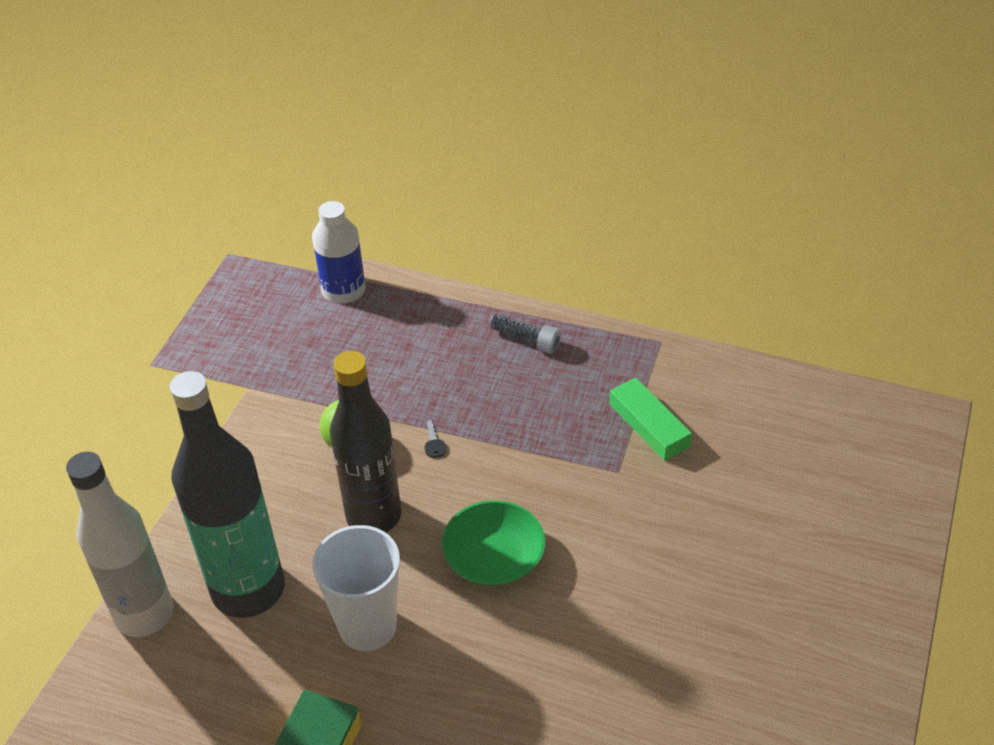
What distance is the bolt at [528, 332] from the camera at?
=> 5.0 feet
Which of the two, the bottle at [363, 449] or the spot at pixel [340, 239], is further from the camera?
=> The spot at pixel [340, 239]
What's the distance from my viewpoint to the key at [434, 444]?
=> 4.7 feet
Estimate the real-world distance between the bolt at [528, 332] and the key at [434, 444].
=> 0.6 feet
